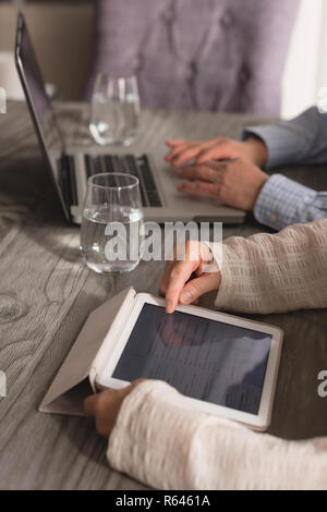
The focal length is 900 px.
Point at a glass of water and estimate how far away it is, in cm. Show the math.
Pixel: (111, 223)
Edge pixels: (110, 272), (112, 172)
Size in the image = √((112 - 110)² + (272 - 172)²) = 100 px
Physical size ≈ 13.1 cm
Distance = focal length × physical size / size in the image = 900 × 13.1 / 100 = 117.9 cm
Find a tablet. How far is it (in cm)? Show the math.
Pixel: (201, 357)
Edge pixels: (120, 336), (275, 379)
Size in the image = √((275 - 120)² + (379 - 336)²) = 161 px
Physical size ≈ 18.1 cm
Distance = focal length × physical size / size in the image = 900 × 18.1 / 161 = 101.2 cm
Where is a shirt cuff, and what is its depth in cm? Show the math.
Pixel: (283, 203)
Edge pixels: (254, 211), (316, 193)
Size in the image = √((316 - 254)² + (211 - 193)²) = 65 px
Physical size ≈ 9.6 cm
Distance = focal length × physical size / size in the image = 900 × 9.6 / 65 = 132.9 cm
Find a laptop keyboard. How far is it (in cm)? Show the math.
Pixel: (129, 169)
Edge pixels: (85, 155), (158, 192)
Size in the image = √((158 - 85)² + (192 - 155)²) = 82 px
Physical size ≈ 13.8 cm
Distance = focal length × physical size / size in the image = 900 × 13.8 / 82 = 151.5 cm
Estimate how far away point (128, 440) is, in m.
0.904
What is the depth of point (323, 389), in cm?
100.8
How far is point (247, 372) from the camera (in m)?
1.010
